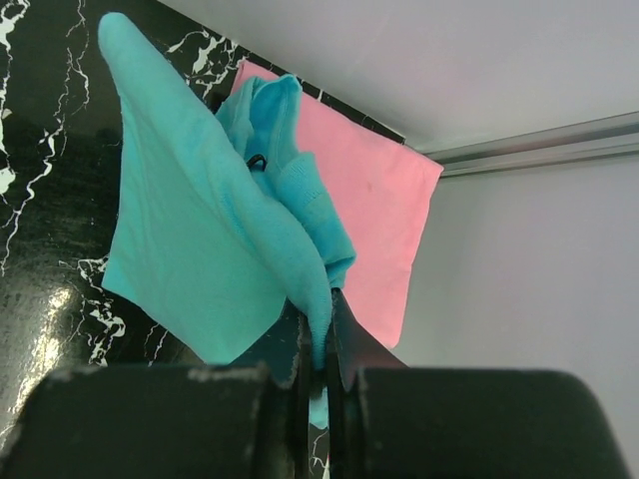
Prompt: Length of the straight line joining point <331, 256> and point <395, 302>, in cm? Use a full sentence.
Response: Point <395, 302> lies at a distance from point <331, 256> of about 30 centimetres.

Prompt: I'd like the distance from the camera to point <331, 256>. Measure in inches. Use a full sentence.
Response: The distance from the camera to point <331, 256> is 5 inches.

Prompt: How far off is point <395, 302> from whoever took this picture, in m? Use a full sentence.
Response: Point <395, 302> appears at a camera distance of 0.42 metres.

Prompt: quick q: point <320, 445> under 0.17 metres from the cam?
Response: Yes

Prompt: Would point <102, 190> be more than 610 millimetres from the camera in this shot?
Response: No

